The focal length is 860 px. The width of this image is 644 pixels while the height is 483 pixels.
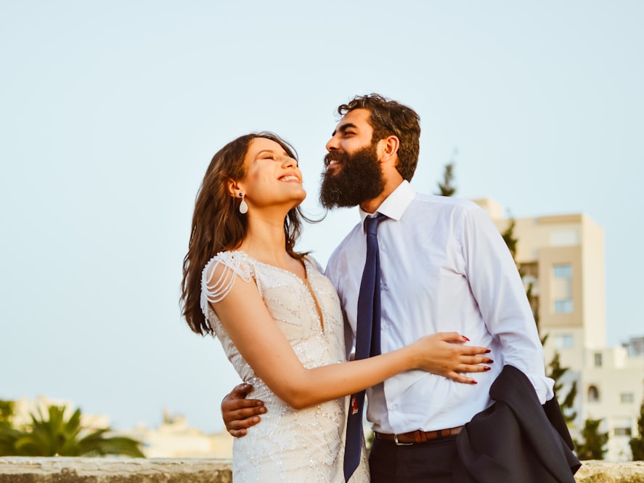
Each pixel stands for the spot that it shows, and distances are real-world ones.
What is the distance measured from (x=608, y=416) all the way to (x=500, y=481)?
62852 mm

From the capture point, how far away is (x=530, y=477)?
296 cm

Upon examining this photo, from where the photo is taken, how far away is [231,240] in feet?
12.2

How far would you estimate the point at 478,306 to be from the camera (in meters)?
3.36

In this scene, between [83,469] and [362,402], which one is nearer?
[362,402]

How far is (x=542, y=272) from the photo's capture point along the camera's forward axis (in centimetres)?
6705

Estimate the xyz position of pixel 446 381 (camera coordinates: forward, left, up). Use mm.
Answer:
(3214, -467, -524)

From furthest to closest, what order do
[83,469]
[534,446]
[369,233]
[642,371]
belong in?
[642,371] > [83,469] > [369,233] > [534,446]

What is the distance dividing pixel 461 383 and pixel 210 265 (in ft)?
3.55

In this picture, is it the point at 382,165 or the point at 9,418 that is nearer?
the point at 382,165

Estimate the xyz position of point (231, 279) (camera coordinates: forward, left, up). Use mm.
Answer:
(3326, 349, -149)

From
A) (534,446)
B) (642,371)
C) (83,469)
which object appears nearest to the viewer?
(534,446)

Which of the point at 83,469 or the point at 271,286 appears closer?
the point at 271,286

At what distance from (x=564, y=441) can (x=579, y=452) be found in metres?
17.5

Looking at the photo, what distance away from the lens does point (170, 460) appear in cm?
437

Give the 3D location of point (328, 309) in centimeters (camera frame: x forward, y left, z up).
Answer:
(357, -3, -28)

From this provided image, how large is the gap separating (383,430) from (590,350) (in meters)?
64.0

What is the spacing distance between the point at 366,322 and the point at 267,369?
0.43m

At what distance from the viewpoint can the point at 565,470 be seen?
9.71ft

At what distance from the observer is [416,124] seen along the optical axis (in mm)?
3890

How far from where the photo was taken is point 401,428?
10.6 feet

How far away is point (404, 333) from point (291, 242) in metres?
0.90

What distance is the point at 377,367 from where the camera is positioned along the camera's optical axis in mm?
3177
